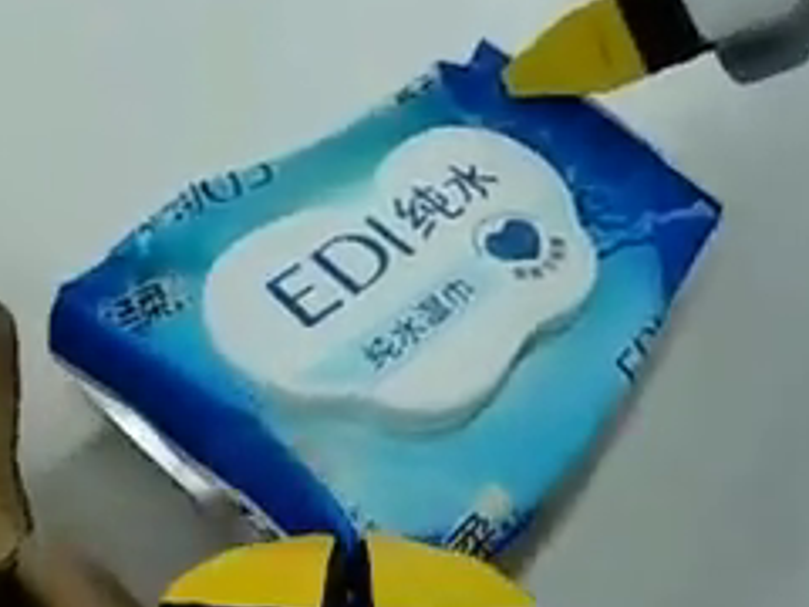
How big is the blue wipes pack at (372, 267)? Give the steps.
Physical span ≈ 11.2 cm
Opposite edges: (243, 169), (594, 437)
Span in pixels = √((594 - 243)² + (437 - 169)²) = 442 px
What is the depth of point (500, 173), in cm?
19.4
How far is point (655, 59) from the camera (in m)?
0.181
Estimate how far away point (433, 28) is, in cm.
33.1
